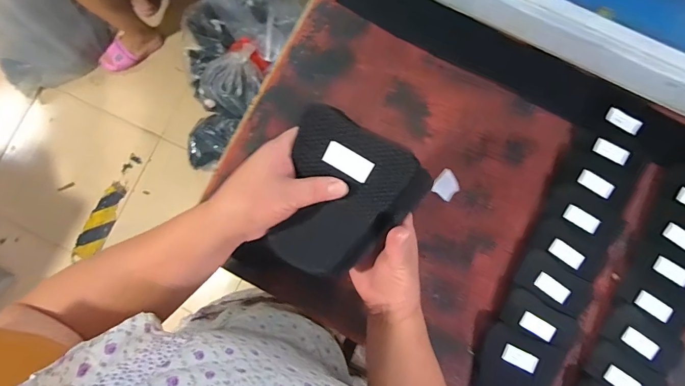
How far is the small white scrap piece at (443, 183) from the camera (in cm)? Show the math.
Opposite edges: (451, 169), (432, 192)
Actual span ≈ 4.2 cm
Span in the image = √((451 - 432)² + (192 - 169)²) = 30 px
Focal length ≈ 380 px
Distance = focal length · actual span / span in the image = 380 · 4.2 / 30 = 53.2 cm
